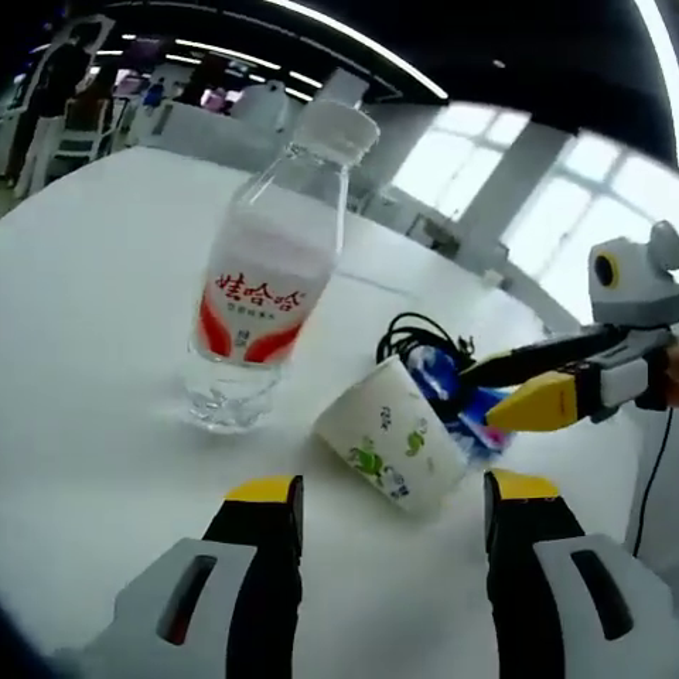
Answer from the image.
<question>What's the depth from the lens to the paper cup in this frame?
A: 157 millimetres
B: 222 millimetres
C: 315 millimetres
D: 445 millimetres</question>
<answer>A</answer>
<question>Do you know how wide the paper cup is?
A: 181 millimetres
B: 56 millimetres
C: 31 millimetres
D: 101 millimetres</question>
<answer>B</answer>
